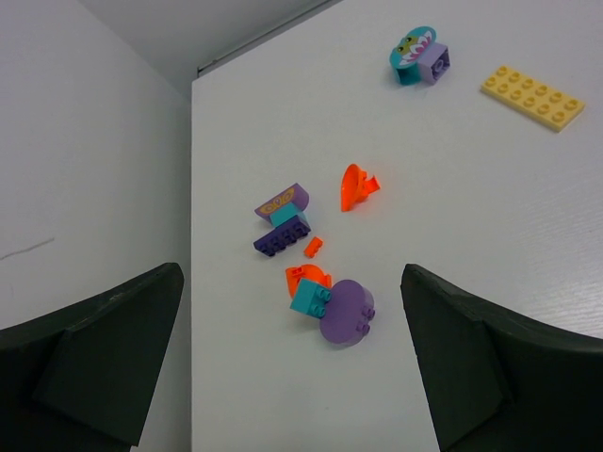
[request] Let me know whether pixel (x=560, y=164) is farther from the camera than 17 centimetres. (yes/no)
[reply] Yes.
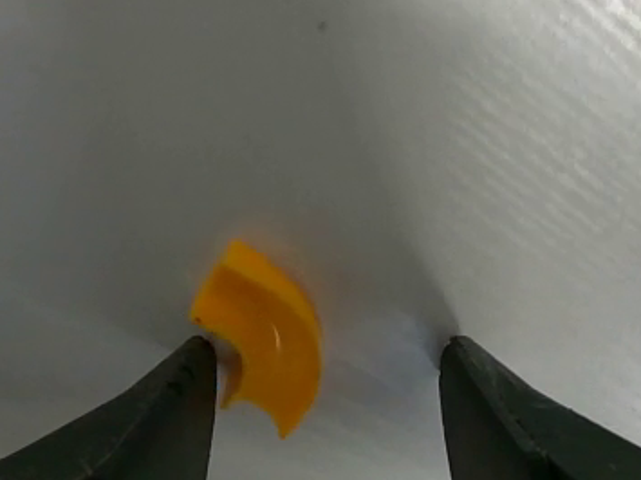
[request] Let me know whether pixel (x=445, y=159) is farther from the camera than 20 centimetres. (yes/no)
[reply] No.
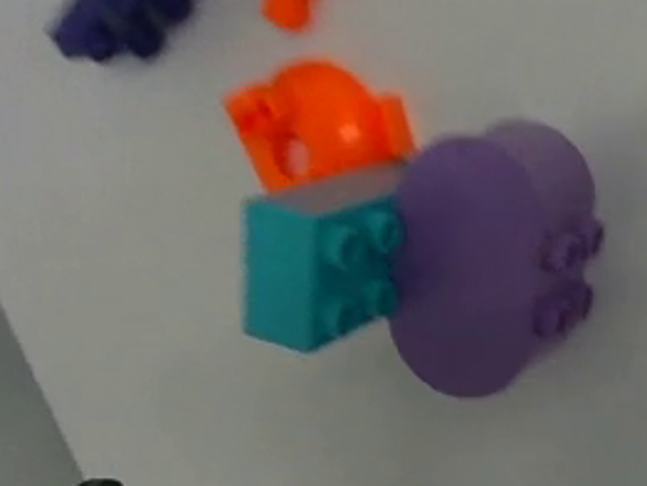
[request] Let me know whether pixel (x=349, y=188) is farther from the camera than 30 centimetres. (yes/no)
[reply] No.
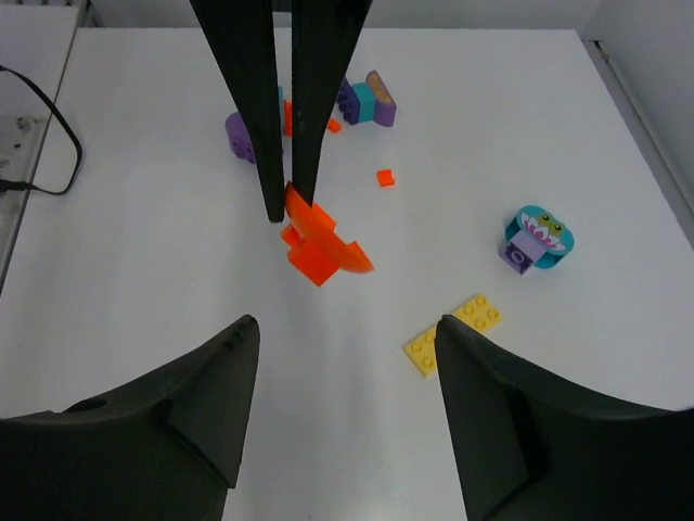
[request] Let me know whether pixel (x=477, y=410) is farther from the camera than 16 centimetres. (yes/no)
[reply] No.
